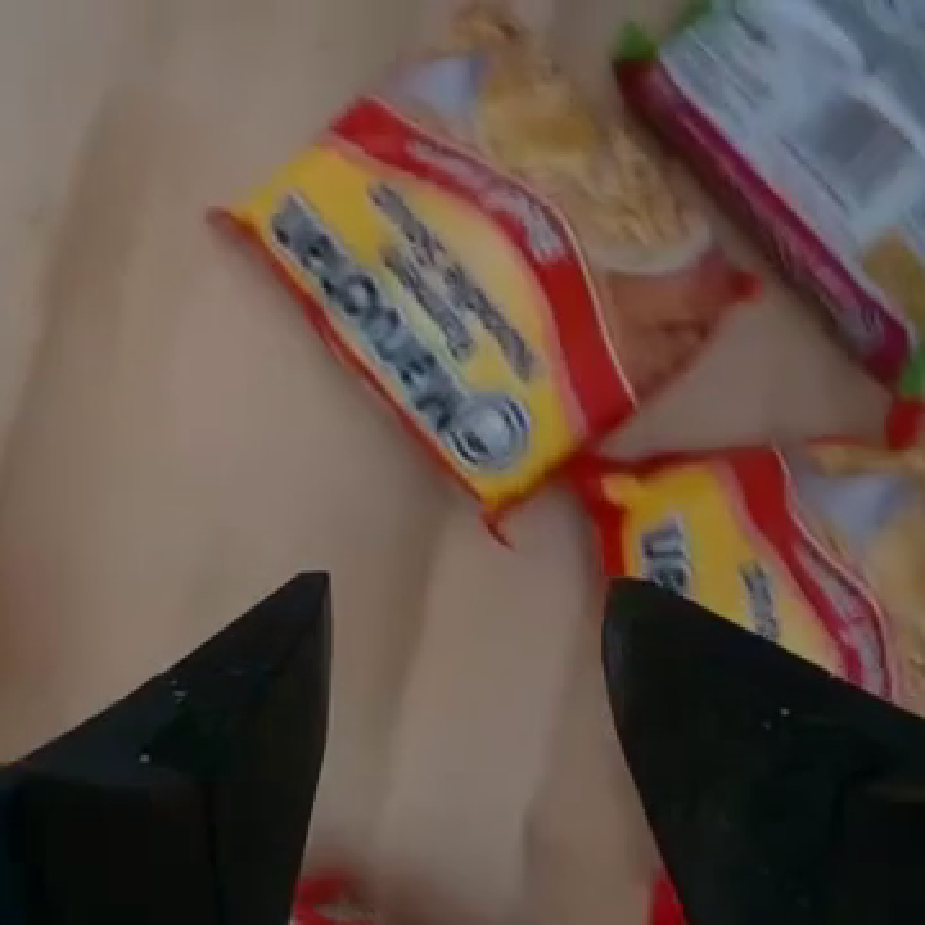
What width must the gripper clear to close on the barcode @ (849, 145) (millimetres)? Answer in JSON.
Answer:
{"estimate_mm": 30}
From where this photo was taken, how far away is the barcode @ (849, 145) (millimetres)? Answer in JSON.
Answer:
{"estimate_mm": 247}
